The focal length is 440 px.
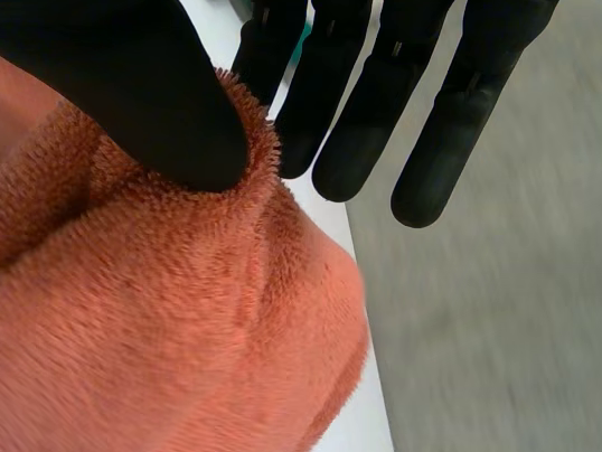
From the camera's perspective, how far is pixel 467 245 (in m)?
0.666

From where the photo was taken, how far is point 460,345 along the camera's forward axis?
24.74 inches

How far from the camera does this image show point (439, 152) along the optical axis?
0.403ft

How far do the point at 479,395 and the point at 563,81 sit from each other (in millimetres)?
480

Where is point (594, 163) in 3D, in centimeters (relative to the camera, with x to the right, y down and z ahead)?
(40.7, -8.7, 62.2)

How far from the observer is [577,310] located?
579 mm

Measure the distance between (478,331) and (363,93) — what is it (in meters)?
0.564

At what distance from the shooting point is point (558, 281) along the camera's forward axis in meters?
0.599

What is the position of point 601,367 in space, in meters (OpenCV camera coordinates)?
(0.365, 0.172, 0.552)

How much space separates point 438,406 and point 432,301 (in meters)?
0.144

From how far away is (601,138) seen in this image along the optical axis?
628mm

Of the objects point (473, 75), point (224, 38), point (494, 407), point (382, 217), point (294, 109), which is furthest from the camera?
point (382, 217)

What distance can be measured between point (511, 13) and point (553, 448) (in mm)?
604

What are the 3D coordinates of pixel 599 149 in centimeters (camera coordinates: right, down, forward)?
(41.5, -10.7, 62.4)

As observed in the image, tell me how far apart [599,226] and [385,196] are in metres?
0.300

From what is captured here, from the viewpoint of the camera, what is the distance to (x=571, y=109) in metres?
0.657

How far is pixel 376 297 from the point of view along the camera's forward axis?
702mm

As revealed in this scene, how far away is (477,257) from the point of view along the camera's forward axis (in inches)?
25.73

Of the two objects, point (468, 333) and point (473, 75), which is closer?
point (473, 75)

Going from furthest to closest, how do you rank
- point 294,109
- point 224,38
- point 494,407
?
point 494,407
point 224,38
point 294,109

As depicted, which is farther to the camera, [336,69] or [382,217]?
[382,217]

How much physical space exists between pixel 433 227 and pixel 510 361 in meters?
0.216

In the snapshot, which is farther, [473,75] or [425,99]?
[425,99]
